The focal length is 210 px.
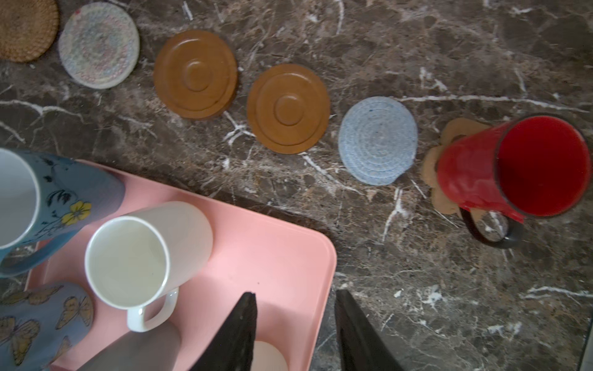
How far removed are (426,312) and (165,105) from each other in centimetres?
43.8

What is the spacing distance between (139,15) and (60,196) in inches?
9.68

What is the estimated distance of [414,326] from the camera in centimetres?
27.7

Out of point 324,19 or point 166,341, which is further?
point 324,19

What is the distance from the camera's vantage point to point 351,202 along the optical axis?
279 millimetres

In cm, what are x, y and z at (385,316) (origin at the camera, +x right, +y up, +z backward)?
(11.9, -16.5, -27.8)

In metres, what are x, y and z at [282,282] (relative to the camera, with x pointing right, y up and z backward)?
(-0.018, -0.121, -0.275)

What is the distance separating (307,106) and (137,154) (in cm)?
23.8

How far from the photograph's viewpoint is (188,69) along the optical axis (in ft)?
0.904

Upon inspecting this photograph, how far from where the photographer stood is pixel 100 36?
0.909 feet

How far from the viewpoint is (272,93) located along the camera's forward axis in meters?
0.272

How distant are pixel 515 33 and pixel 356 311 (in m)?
0.412

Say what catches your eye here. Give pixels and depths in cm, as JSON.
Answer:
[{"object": "all-red cup", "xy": [513, 167], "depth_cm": 24.5}]

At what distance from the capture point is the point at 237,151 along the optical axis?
28.1 centimetres

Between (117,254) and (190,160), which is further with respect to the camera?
(190,160)

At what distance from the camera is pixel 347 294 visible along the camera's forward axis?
0.288ft

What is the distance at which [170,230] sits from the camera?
0.662 ft

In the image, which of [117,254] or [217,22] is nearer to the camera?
[117,254]
